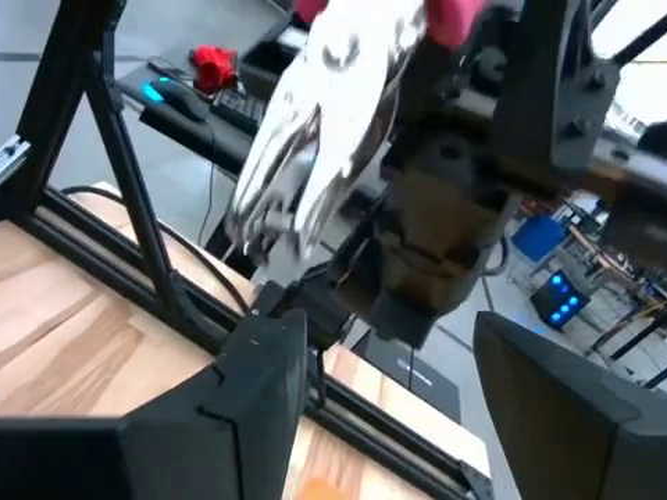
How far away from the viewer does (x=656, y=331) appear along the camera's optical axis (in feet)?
14.416

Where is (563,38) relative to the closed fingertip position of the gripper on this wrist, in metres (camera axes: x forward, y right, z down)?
(0.005, 0.045, -0.074)

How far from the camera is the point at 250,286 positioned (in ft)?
2.335

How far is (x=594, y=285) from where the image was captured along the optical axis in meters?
4.656

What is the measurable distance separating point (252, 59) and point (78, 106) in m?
0.435

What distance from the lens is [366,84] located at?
3.52 inches

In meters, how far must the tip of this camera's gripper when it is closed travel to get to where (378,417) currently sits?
0.571

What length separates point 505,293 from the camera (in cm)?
448.1

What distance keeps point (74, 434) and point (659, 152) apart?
19.3cm

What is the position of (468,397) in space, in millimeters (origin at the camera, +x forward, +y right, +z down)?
(2689, 823, 895)

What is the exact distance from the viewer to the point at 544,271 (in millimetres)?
5297

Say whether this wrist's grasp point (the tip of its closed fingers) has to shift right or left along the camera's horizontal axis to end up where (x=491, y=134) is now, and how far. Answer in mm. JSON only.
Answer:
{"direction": "right", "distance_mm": 33}

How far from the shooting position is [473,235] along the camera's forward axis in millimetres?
176

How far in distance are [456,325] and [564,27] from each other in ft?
11.149

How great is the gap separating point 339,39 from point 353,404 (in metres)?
0.595

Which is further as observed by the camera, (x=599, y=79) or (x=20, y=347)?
(x=20, y=347)

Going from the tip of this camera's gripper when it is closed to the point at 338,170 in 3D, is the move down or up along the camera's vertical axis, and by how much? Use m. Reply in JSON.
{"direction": "up", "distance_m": 0.034}

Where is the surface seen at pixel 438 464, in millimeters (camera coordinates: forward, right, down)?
(640, 152, 309)

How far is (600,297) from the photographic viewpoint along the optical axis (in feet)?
15.664

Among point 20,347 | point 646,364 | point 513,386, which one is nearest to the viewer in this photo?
point 513,386

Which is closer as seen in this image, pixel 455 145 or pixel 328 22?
pixel 328 22

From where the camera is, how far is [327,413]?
587mm

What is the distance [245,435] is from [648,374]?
560.7cm

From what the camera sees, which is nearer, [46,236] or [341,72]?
[341,72]

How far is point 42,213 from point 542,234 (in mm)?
5718

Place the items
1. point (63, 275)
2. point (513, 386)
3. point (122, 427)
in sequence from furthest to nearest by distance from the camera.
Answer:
point (63, 275)
point (513, 386)
point (122, 427)

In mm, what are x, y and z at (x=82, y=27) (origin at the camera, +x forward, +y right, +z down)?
(439, -240, -214)
